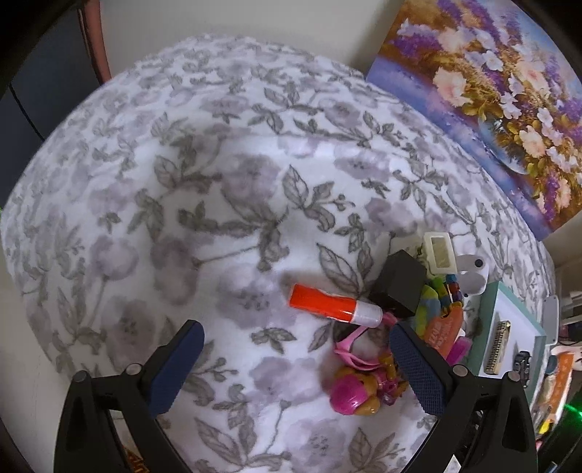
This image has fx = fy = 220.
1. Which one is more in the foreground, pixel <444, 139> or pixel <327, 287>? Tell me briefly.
Pixel <327, 287> is nearer.
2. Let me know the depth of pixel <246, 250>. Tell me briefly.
The depth is 19.3 cm.
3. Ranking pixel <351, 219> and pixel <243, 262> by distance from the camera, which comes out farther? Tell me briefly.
It would be pixel <351, 219>.
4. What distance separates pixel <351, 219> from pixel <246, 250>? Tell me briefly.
Just about 10.8 cm.
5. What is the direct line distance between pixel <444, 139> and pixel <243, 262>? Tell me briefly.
About 41.2 cm.
